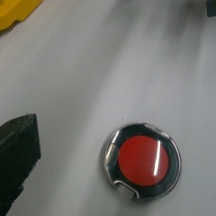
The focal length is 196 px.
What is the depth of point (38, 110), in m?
0.18
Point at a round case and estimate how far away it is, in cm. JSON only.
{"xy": [143, 161], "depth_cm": 15.4}
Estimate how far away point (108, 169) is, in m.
0.15
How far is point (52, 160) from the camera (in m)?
0.15
